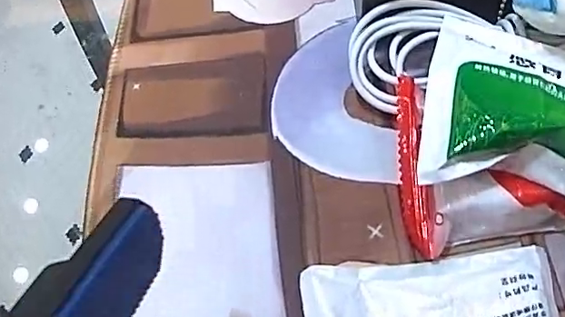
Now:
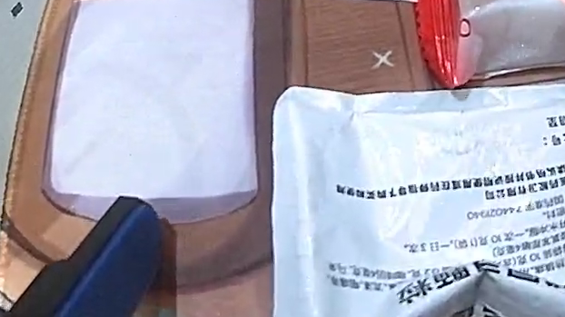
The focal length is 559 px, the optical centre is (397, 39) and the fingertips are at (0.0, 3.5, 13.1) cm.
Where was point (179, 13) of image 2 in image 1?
[212, 187]
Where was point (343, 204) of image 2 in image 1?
out of view
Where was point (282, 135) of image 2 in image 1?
[310, 302]
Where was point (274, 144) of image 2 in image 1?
[305, 306]
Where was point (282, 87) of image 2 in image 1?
[301, 256]
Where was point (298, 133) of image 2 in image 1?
[323, 302]
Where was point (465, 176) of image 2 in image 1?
out of view
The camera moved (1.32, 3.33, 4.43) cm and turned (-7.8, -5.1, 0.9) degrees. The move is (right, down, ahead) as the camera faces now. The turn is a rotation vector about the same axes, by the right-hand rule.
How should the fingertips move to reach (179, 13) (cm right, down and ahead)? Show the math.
Match in image 1: (212, 187)
Lens distortion: too large to triangulate
Estimated depth ≈ 14.4 cm
Right of the camera ≈ -5.9 cm
Down from the camera ≈ -0.7 cm
Offset = (right, down, depth) - fingertips = (-5.9, -0.7, 14.4) - (0.0, 3.5, 13.1) = (-5.9, -4.2, 1.3) cm
Between the fingers? no
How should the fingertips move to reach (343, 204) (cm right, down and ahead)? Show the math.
Match in image 1: out of view, so can't triangulate
Estimated depth ≈ 10.5 cm
Right of the camera = (x - centre x) * depth / focal length = (343 - 397) * 10.5 / 559 = -1.0 cm
Down from the camera = (y - centre y) * depth / focal length = (204 - 39) * 10.5 / 559 = 3.1 cm
Offset = (right, down, depth) - fingertips = (-1.0, 3.1, 10.5) - (0.0, 3.5, 13.1) = (-1.0, -0.4, -2.6) cm
Between the fingers? yes
